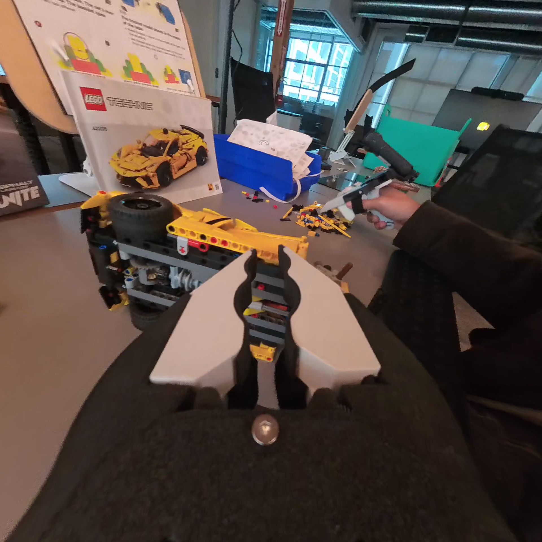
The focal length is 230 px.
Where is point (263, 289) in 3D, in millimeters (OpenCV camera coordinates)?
(-6, 14, 175)

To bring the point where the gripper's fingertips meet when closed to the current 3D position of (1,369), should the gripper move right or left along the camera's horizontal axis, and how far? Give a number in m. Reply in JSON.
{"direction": "left", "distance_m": 0.212}

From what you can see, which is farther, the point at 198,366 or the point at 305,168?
the point at 305,168

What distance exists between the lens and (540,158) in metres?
0.892

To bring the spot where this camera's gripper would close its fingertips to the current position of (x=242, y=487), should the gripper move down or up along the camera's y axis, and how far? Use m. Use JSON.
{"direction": "down", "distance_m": 0.054}

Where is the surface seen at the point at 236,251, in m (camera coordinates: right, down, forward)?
(-0.025, -0.014, 0.167)

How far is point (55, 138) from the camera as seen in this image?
2489 millimetres

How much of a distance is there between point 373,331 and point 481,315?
1.428ft

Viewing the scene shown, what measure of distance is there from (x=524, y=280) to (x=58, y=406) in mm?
543

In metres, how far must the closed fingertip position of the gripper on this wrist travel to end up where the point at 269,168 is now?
0.498

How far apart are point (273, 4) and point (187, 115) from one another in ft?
21.134

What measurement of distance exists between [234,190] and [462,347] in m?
0.570

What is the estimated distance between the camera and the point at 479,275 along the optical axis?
356 millimetres

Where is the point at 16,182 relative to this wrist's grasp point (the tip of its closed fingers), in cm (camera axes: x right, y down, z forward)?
(-37.0, -11.4, 17.8)

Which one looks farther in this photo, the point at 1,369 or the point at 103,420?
the point at 1,369

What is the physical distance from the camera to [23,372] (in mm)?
179

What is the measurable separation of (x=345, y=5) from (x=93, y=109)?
6650 mm

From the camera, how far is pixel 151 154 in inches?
15.87

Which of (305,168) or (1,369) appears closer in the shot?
(1,369)

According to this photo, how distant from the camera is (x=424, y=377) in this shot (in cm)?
6.4

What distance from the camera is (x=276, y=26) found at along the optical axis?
136.61 inches

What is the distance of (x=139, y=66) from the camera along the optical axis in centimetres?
40.2

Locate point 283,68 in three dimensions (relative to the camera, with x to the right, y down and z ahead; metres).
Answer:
(0.207, -3.340, 3.744)

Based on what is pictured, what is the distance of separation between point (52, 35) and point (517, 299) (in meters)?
0.741

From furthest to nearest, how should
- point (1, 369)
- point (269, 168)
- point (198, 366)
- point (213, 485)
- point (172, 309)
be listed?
point (269, 168) → point (1, 369) → point (172, 309) → point (198, 366) → point (213, 485)

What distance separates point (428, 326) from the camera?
28.1 cm

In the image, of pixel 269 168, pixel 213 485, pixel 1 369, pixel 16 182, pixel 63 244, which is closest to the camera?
pixel 213 485
